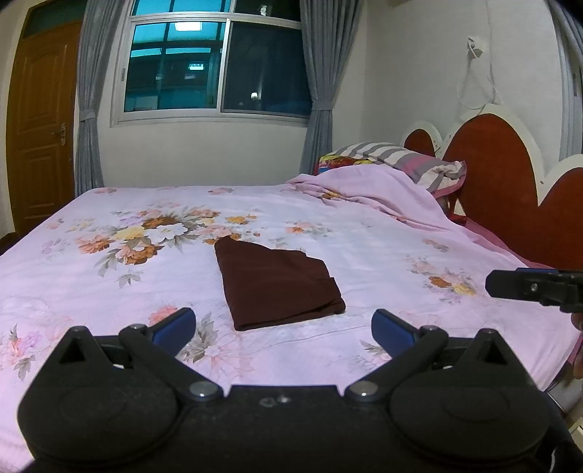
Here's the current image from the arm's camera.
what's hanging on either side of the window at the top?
Those are grey curtains.
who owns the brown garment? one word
Unknown
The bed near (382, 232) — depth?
88.3 cm
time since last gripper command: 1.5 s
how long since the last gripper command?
1.5 s
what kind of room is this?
a bedroom
